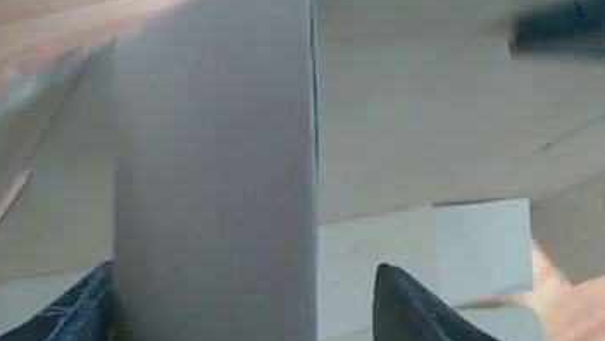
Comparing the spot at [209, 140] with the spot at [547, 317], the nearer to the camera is the spot at [209, 140].
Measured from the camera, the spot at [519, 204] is 436 mm away.
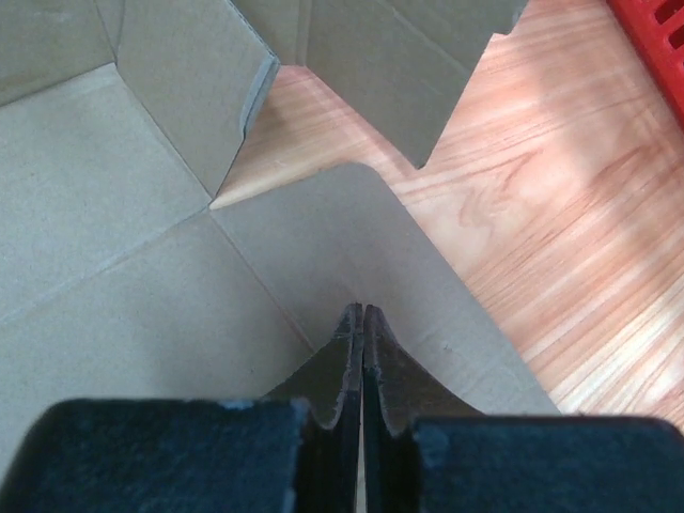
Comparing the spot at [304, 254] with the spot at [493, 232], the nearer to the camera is the spot at [304, 254].
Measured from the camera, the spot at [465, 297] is 168 mm away.
